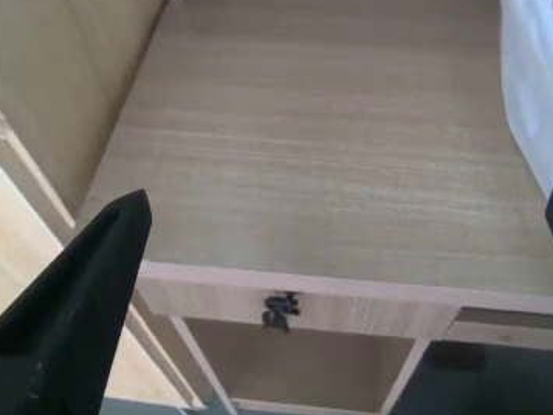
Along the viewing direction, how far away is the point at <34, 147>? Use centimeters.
About 38.9 centimeters.
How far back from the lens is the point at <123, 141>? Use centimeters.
Maybe 46.2 centimeters.
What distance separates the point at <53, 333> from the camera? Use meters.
I'd estimate 0.086 meters.
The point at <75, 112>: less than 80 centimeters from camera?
Yes
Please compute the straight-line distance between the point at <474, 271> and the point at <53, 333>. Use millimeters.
I'd say 343 millimeters.
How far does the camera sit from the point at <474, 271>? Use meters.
Roughly 0.374 meters.
